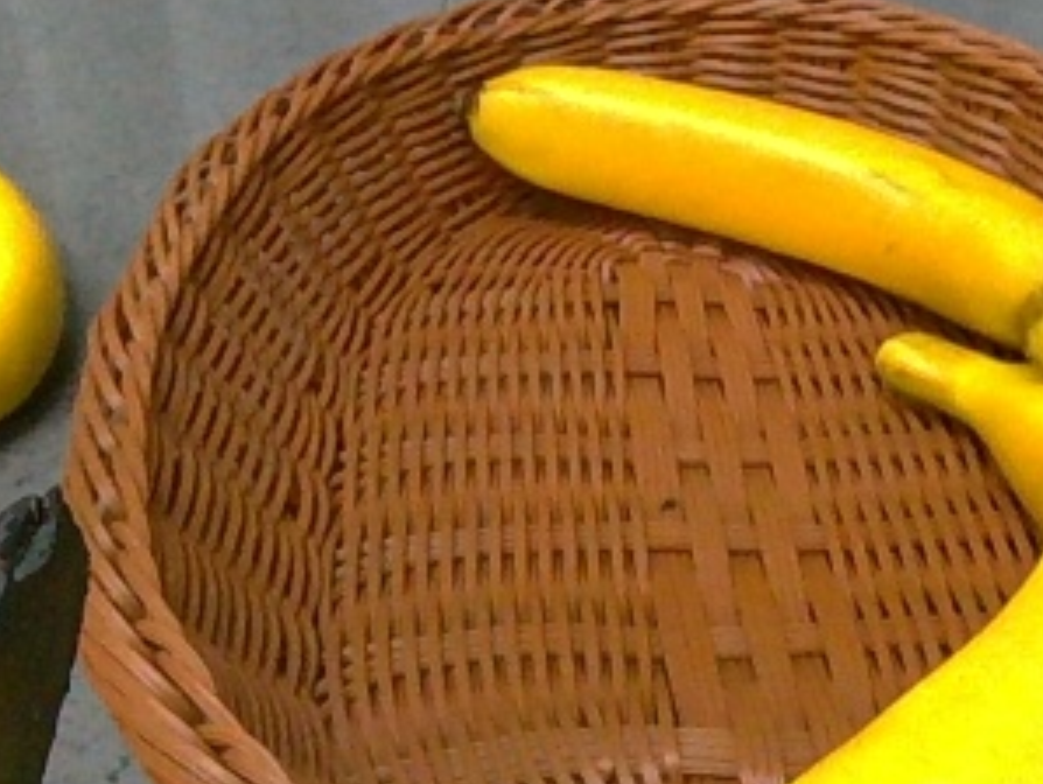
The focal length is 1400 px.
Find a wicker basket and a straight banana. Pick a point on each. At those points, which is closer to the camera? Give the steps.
Wicker basket: pixel (390, 509), depth ≈ 31.0 cm
Straight banana: pixel (789, 194), depth ≈ 37.3 cm
Compare the depths: 31.0 < 37.3
Answer: wicker basket
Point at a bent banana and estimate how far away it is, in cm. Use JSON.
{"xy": [1016, 733], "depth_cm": 21.2}
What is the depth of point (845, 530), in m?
0.31
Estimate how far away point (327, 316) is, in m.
0.36
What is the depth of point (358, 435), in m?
0.33
